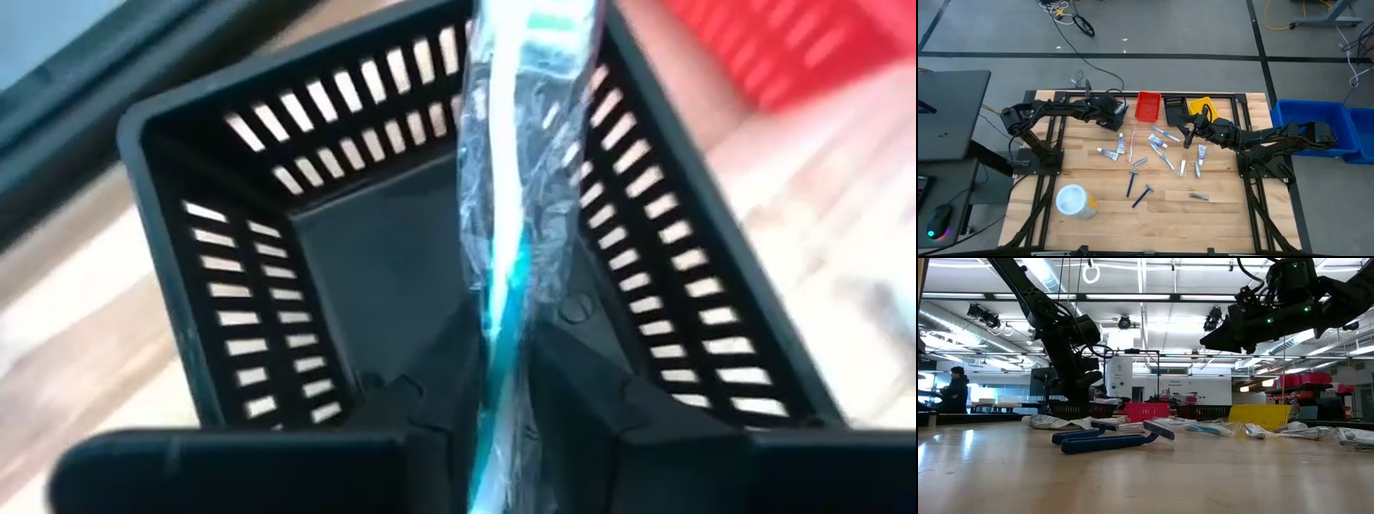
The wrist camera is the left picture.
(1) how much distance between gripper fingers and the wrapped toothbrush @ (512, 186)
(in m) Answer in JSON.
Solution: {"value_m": 0.041}
